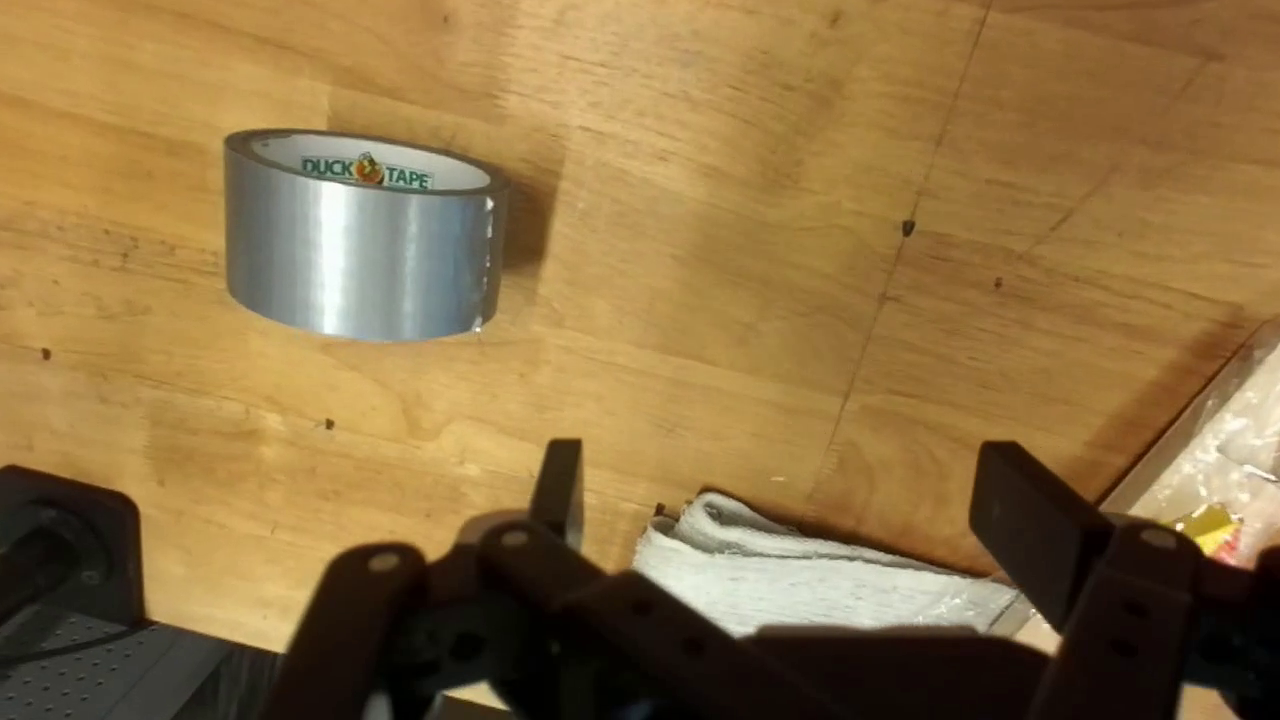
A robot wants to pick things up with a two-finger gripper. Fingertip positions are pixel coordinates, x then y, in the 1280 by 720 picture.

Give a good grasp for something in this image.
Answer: [[275, 102], [406, 345]]

